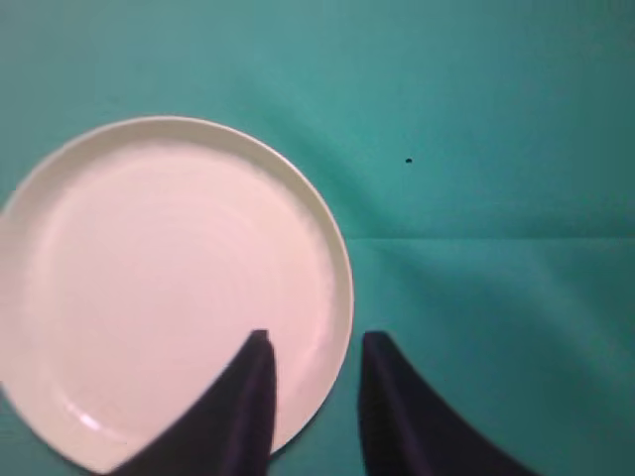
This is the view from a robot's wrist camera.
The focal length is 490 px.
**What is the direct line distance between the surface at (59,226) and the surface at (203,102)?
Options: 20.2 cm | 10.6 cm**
10.6 cm

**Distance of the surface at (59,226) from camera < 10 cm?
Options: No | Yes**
No

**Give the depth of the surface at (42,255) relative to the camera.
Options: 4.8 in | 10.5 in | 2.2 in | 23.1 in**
10.5 in

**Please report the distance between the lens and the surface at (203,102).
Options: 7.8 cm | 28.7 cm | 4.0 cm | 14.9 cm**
28.7 cm

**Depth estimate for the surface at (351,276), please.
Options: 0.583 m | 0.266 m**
0.266 m

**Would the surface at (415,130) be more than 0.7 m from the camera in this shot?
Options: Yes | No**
No

